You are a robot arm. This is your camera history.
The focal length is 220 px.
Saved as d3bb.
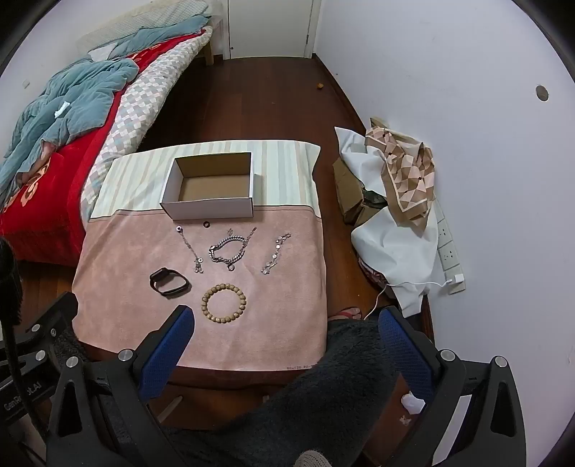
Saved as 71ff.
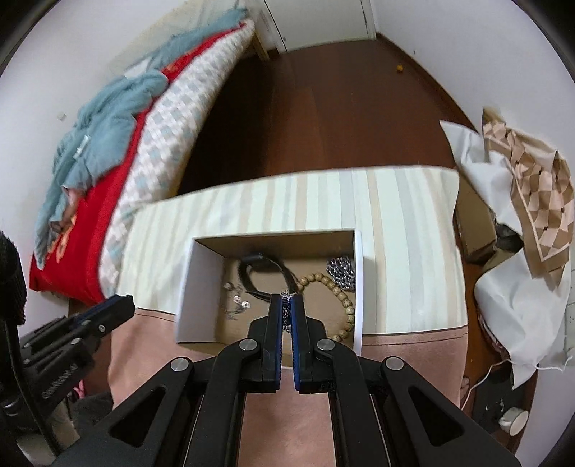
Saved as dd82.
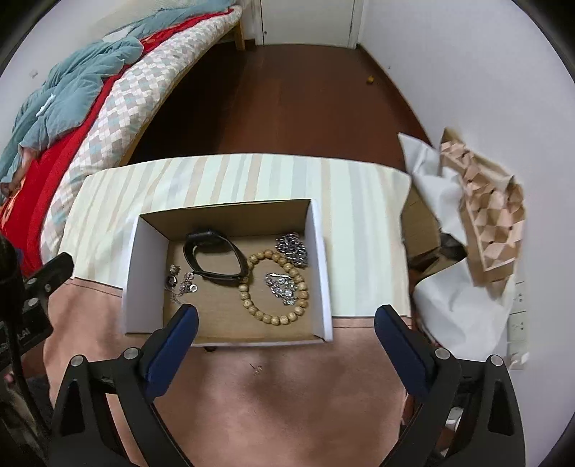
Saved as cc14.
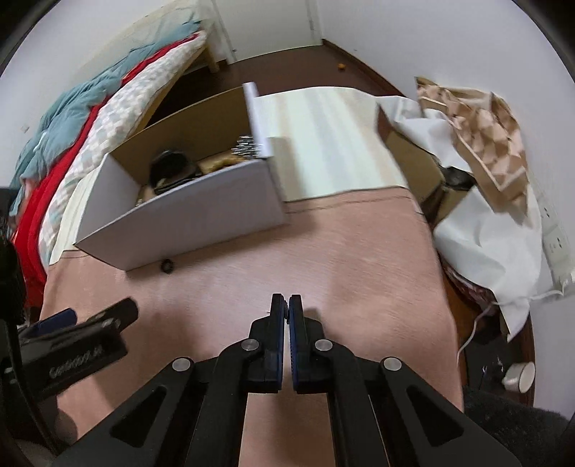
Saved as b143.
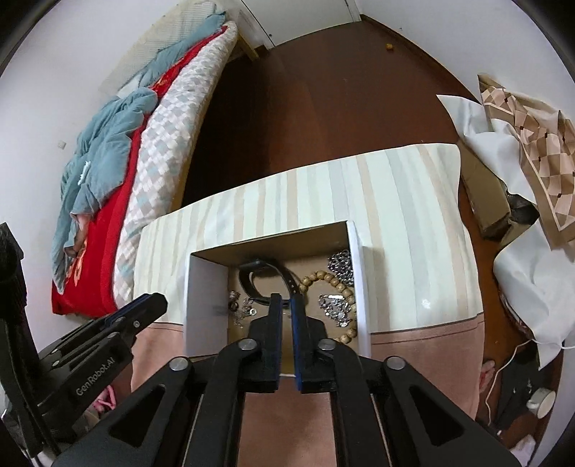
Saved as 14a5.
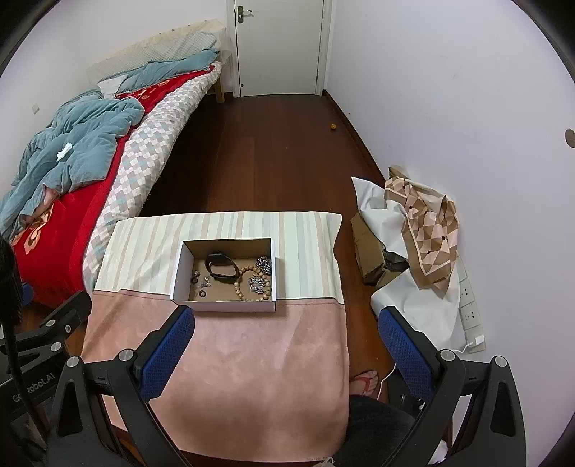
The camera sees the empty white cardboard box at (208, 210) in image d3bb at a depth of 41.3 cm.
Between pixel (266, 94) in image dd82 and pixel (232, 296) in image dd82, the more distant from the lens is pixel (266, 94) in image dd82.
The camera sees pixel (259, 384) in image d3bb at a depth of 32.8 cm.
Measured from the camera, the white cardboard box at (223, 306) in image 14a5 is 36.0 cm away.
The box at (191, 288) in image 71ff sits 22.6 cm from the camera.
